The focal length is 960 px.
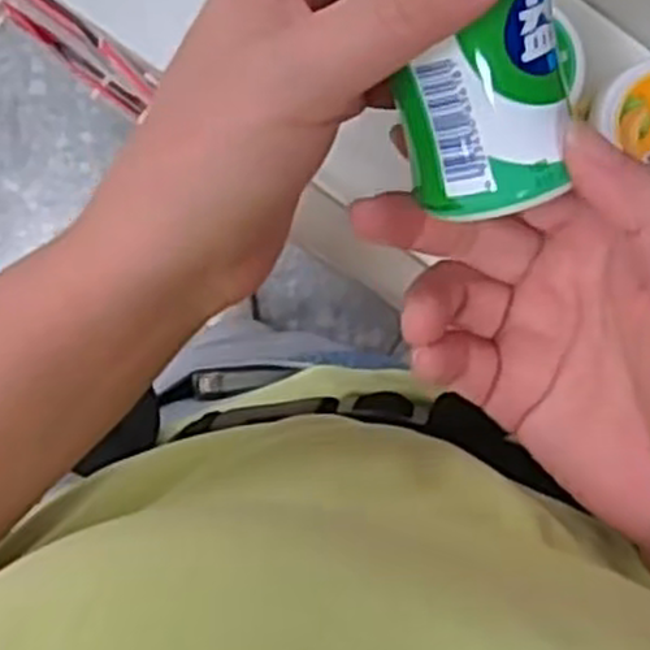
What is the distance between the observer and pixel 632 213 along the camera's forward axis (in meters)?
0.240

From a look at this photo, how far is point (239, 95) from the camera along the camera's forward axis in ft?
0.731

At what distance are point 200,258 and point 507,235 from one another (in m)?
0.101

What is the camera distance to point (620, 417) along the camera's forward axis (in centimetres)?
27.9

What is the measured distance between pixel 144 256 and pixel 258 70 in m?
0.052

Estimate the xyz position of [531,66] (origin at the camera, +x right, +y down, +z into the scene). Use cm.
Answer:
(5.3, -6.7, 23.9)

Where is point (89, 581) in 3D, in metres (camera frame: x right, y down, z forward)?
(-0.044, 0.048, 0.191)

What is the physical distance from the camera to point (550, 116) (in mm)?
243

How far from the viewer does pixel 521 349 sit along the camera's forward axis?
11.43 inches

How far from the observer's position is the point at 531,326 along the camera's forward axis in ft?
0.947

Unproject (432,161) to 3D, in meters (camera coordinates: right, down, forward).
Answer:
(0.029, -0.044, 0.252)

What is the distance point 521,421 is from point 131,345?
4.73 inches

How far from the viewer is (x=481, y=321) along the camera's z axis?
29.4cm

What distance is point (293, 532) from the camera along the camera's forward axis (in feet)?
0.756

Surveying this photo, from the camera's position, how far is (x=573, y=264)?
282mm
